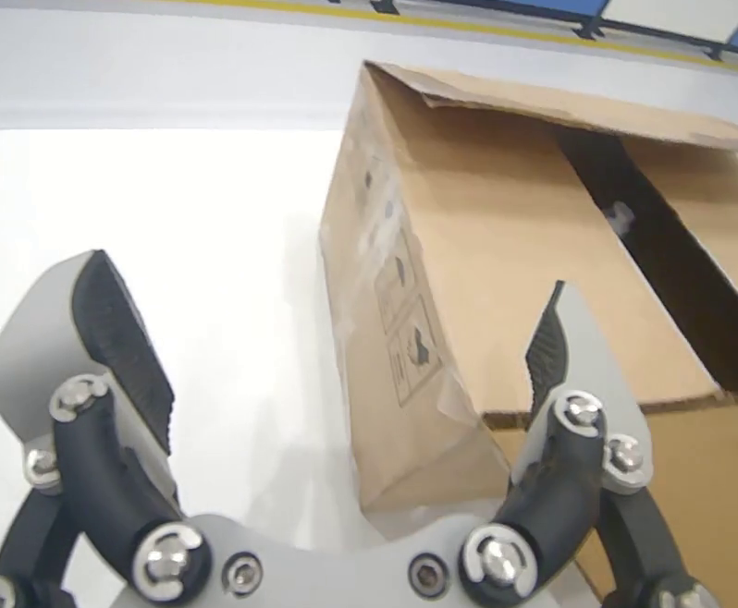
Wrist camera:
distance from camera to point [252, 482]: 0.27 meters
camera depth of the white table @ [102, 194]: 0.35 meters
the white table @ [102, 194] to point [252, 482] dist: 0.27 meters
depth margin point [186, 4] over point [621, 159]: 1.51 meters
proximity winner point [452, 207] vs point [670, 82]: point [452, 207]
